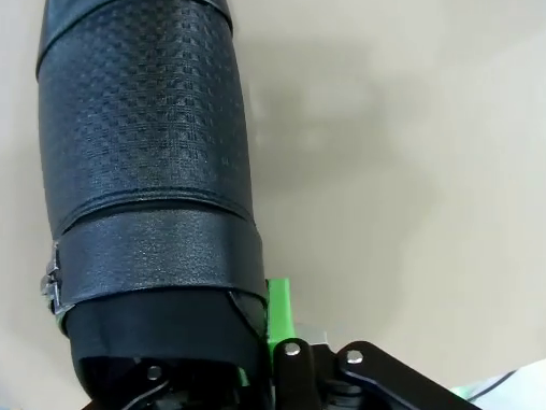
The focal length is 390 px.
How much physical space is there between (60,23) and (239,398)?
0.464ft

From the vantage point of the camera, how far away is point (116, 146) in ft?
0.34

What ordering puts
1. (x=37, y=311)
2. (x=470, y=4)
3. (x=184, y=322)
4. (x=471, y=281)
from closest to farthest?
(x=184, y=322) → (x=470, y=4) → (x=37, y=311) → (x=471, y=281)

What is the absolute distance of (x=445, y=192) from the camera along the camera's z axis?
7.83 inches

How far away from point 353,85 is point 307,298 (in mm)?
113

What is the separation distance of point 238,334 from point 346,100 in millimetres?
122

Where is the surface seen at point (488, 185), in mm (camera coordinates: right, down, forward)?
(124, -10, 201)

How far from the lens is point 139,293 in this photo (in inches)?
3.76

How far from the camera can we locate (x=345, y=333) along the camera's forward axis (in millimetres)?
219

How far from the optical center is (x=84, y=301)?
0.10 metres

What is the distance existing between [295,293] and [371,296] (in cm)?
4.5

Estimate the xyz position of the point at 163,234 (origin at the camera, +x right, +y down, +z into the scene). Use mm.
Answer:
(-29, 8, 100)

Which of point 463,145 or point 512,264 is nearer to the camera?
point 463,145

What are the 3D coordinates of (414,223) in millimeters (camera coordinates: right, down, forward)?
(77, 10, 202)

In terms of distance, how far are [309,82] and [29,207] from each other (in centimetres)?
15.4

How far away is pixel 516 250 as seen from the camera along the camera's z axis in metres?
0.22

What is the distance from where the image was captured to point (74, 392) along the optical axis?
21.4cm

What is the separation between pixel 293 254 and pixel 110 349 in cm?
12.1

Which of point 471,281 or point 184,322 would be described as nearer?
point 184,322

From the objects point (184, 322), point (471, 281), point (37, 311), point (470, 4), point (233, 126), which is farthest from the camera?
point (471, 281)

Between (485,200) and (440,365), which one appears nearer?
(485,200)

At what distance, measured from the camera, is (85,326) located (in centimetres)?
9.6

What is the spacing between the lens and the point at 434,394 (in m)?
0.08
